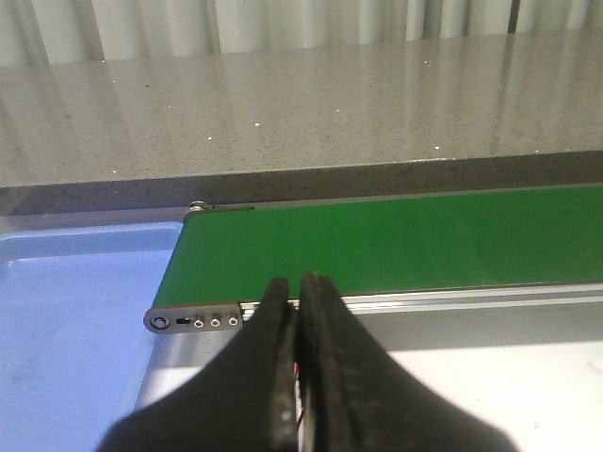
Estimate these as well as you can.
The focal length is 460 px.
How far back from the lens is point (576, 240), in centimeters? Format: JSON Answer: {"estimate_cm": 43}
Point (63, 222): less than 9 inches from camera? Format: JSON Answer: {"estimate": false}
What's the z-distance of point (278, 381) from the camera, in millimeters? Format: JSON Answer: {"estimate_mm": 73}
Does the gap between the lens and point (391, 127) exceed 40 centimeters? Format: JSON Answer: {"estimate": true}
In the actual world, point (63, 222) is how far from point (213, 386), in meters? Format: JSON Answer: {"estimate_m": 0.59}
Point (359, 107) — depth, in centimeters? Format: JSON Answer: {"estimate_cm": 71}
